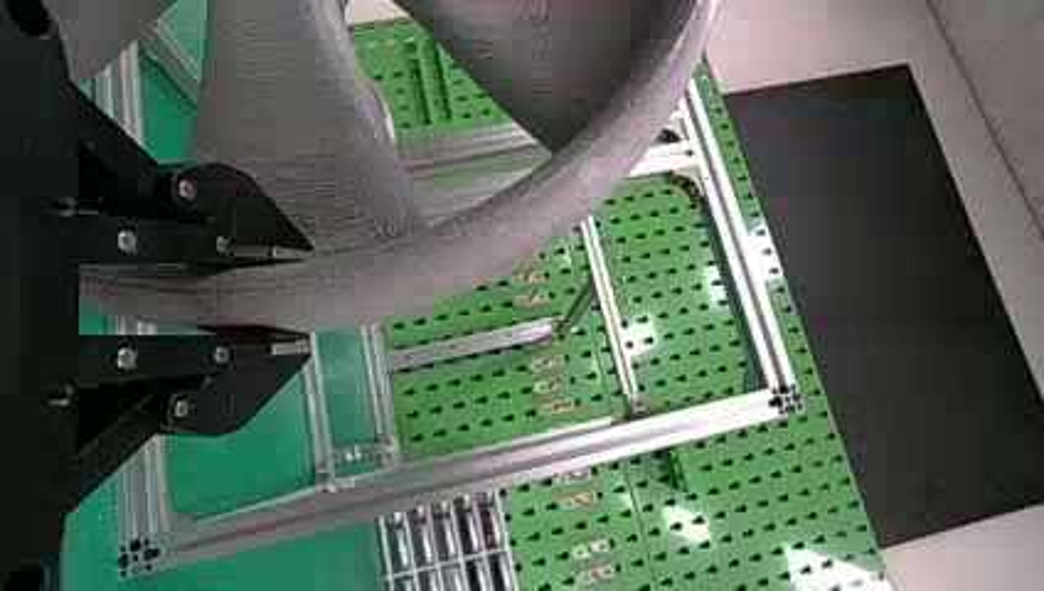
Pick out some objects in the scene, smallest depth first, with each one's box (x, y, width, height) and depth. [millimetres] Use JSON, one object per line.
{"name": "aluminum profile frame", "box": [118, 84, 685, 492], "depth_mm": 331}
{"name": "metal roller rack", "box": [118, 71, 714, 520], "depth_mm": 347}
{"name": "metal roller rack", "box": [379, 490, 138, 101], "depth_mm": 944}
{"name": "black mat", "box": [729, 66, 315, 481], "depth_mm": 1301}

